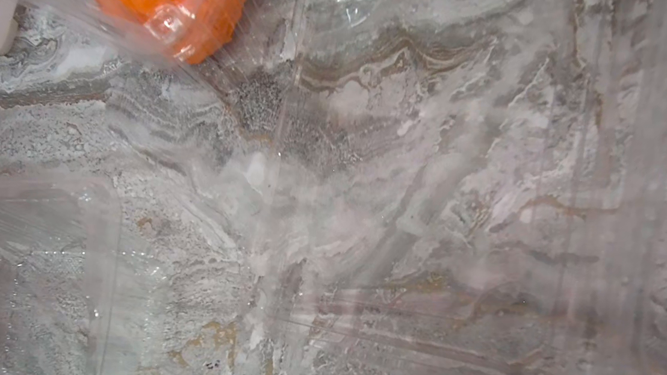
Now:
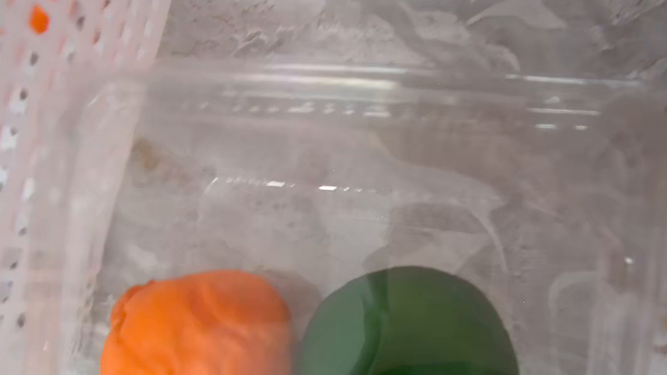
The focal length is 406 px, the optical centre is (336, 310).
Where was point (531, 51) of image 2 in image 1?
out of view
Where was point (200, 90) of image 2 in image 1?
out of view
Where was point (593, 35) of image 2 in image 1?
out of view
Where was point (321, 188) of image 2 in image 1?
out of view
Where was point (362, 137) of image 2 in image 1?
out of view
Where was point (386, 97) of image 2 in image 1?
out of view
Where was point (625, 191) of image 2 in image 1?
out of view
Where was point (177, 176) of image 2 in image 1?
out of view
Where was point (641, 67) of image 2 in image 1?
out of view
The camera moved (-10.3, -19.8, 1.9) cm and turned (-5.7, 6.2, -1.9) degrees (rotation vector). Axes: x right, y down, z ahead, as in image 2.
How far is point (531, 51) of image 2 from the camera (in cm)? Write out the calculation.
Same point in image 1: out of view, so can't triangulate
Depth by eye ≈ 16.5 cm
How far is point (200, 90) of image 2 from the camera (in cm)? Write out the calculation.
Same point in image 1: out of view, so can't triangulate
Depth by eye ≈ 18.6 cm
